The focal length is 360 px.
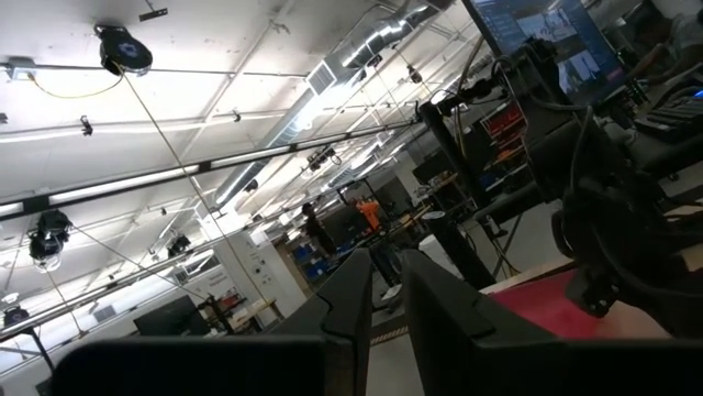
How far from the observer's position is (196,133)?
3.889 meters

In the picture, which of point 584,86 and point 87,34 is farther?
point 87,34

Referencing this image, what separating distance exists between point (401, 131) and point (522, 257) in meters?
2.830

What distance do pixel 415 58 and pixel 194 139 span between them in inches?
132.96

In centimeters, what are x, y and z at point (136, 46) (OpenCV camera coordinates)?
(-140.9, -99.7, 227.8)

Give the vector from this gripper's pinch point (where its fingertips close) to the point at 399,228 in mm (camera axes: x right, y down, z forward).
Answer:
(636, 372, 5063)

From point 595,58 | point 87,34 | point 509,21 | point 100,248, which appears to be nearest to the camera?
point 509,21

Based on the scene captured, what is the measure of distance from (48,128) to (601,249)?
11.452ft

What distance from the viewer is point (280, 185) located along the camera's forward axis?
549.5 centimetres

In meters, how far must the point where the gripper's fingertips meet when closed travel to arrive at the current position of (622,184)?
0.335

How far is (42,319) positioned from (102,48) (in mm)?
3461

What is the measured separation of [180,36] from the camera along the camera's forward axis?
2697 mm

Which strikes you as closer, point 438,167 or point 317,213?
point 438,167

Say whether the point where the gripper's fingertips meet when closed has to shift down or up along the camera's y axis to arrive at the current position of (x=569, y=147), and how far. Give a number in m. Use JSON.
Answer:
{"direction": "up", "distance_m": 0.076}

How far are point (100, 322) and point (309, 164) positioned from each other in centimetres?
343.5

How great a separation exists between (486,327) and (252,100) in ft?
14.106

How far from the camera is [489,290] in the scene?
0.892 metres

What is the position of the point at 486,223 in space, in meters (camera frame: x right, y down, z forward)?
(0.442, 0.076, 1.196)

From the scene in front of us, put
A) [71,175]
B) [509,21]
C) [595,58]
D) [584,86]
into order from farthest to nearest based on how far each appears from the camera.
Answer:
[71,175] > [595,58] > [584,86] > [509,21]

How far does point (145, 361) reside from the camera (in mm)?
35

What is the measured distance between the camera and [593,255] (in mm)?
329

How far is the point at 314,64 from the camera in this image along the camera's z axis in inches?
162.43

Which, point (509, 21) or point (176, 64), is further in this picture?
point (176, 64)

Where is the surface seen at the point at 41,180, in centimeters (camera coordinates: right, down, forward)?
(-273.7, -17.6, 307.4)

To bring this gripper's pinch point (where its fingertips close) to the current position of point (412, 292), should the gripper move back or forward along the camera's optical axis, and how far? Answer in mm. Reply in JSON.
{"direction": "back", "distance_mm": 19}

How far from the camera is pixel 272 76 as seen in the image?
3868mm

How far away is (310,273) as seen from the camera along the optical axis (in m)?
5.459
